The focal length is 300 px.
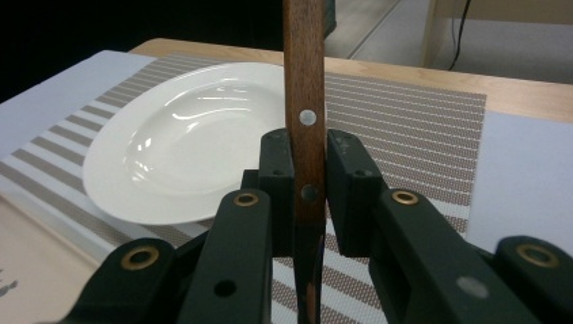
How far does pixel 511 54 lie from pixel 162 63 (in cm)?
189.1

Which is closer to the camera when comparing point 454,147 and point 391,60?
point 454,147

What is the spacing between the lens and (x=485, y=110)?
10.88 inches

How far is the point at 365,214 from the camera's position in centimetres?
7.8

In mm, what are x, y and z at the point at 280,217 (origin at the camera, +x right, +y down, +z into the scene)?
(-2, 15, 78)

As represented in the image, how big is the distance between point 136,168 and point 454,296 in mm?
268

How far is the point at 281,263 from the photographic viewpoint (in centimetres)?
19.7

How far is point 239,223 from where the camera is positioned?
0.208ft

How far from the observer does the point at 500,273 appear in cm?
5.7

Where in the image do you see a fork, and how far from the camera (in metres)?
[304,100], 0.095 metres

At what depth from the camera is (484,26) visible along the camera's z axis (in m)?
1.893

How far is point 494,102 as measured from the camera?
0.312m

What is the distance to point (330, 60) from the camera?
42.9 cm

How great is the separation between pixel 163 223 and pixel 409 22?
2.392 m

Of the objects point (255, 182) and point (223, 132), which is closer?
point (255, 182)

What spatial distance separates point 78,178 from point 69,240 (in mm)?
87

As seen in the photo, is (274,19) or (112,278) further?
(274,19)

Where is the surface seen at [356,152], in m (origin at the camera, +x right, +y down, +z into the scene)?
(0.021, -0.003, 0.087)
